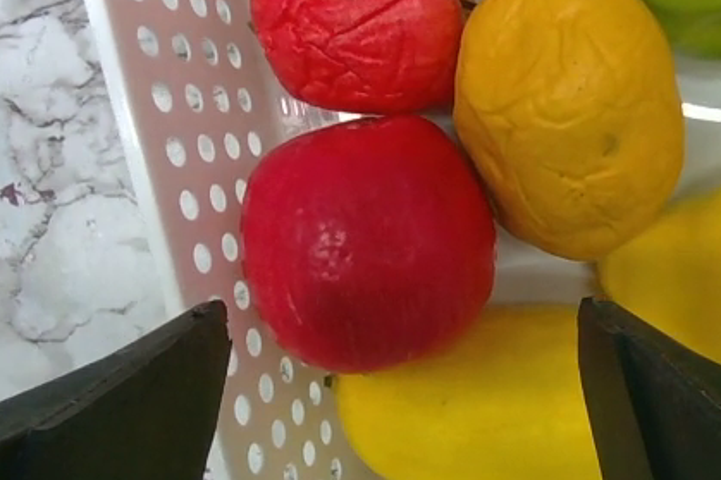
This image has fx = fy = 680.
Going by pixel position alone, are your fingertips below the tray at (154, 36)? yes
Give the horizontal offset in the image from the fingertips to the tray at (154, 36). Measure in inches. left by 2.7 inches
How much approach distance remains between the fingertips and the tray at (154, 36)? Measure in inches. around 3.0 inches
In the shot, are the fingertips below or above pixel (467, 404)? above
